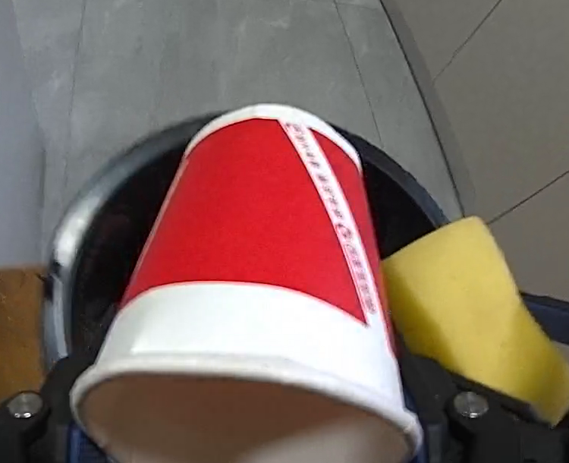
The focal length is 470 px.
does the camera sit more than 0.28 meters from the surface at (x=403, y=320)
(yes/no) no
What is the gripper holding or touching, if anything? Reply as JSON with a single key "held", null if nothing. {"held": "red and white paper cup"}
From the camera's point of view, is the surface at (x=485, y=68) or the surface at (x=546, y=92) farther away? the surface at (x=485, y=68)
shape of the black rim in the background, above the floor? Round, like a ring
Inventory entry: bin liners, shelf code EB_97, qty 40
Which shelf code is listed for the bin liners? The shelf code for the bin liners is EB_97.
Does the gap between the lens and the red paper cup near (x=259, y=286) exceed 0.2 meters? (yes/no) no
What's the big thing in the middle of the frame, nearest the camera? It's a red and white paper cup.
